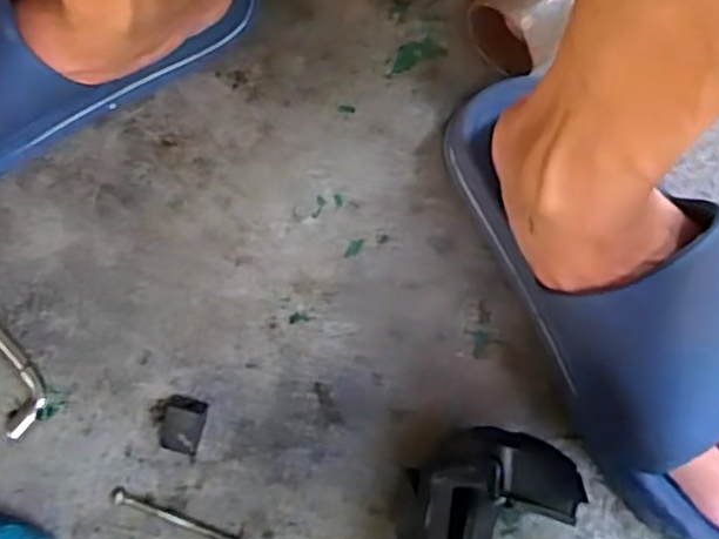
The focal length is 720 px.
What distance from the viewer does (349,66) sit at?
0.495 m

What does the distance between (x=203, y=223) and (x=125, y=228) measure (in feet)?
0.175

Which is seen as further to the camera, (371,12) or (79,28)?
(371,12)

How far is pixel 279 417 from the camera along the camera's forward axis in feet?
1.417

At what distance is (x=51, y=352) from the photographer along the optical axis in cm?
44.8

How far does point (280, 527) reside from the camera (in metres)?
0.415

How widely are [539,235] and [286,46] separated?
0.234 metres

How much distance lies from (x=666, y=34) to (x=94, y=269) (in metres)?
0.359

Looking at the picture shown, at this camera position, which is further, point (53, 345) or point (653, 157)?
point (53, 345)

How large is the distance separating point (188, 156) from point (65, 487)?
0.221 meters

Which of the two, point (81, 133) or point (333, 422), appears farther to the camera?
point (81, 133)

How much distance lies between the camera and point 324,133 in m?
0.483

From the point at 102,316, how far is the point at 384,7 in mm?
290

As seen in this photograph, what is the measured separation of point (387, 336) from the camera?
447mm

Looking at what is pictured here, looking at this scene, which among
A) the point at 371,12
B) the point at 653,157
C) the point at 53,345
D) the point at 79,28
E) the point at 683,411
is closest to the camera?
the point at 653,157

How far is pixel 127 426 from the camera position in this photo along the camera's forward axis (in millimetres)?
431

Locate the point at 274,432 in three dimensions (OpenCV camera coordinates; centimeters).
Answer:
(-5.1, 9.4, 43.0)

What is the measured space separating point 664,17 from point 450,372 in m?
0.250

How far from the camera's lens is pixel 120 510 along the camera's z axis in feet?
1.366

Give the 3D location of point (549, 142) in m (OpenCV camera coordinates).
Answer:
(0.089, -0.061, 0.349)

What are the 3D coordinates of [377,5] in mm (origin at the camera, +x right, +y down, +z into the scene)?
(13, -192, 509)

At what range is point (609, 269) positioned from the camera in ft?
1.195

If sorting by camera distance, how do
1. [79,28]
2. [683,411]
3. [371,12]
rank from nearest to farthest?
1. [683,411]
2. [79,28]
3. [371,12]
